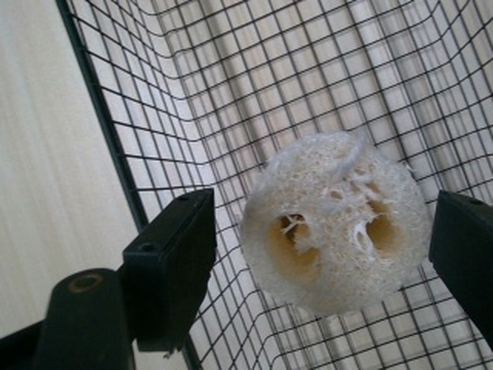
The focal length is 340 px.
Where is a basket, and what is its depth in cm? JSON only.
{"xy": [222, 77], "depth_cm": 19.2}
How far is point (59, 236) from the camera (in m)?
0.206
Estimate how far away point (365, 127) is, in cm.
18.3
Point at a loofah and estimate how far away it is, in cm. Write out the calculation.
Position in the image: (335, 224)
Opposite edges: (261, 175), (403, 278)
Size in the image = sqrt((403 - 261)**2 + (278 - 175)**2) = 175 px
Real size ~ 4.8 cm
Distance from the camera = focal length * real size / size in the image = 340 * 4.8 / 175 = 9.3 cm
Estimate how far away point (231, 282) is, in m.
0.192
